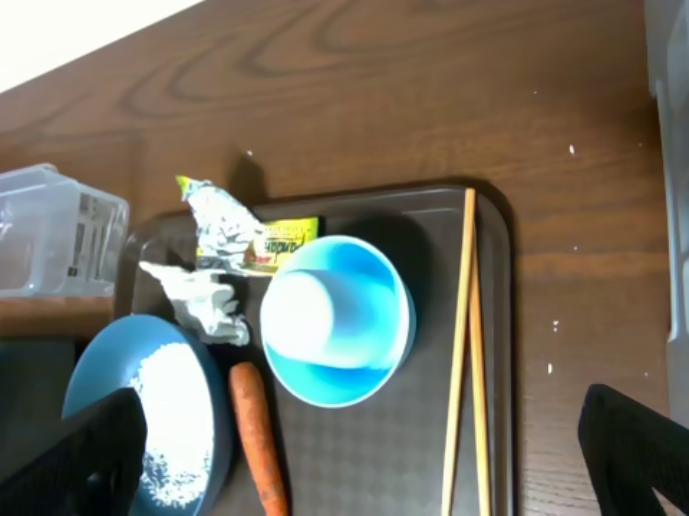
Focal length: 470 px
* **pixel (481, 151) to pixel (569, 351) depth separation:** 0.052m
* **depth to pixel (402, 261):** 0.360m
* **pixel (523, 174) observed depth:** 0.330m
